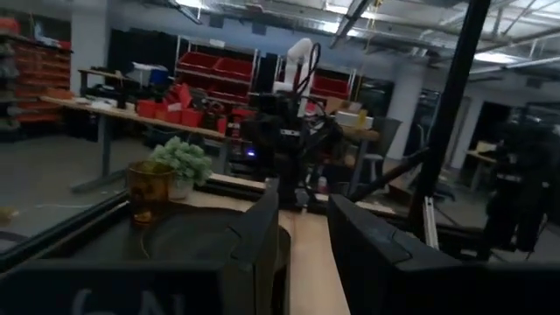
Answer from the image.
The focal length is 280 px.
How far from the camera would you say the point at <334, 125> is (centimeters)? 90.9 cm
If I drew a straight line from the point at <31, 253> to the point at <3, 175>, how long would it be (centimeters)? 357.4 cm
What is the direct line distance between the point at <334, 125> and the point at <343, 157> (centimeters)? 230.9 cm
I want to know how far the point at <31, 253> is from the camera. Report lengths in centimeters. 41.9 cm
